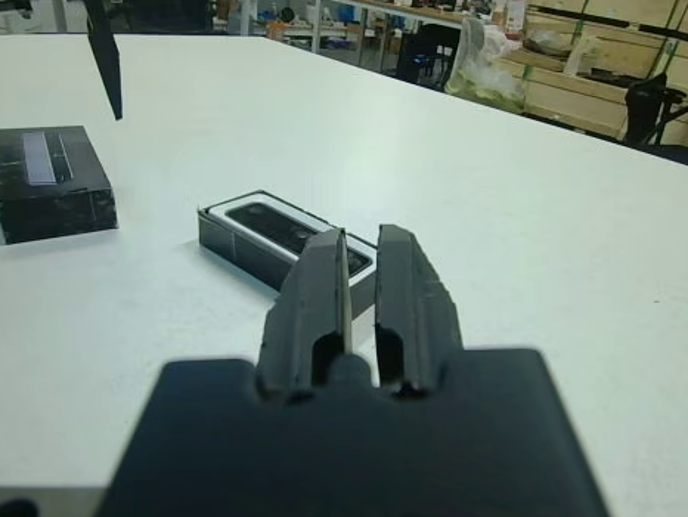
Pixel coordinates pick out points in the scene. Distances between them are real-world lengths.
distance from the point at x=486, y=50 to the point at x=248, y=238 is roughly 275.8 cm
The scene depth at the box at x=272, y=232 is 23.8 cm.
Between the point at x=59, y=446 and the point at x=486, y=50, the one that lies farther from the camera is the point at x=486, y=50.
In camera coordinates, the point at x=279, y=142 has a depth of 42.7 cm.
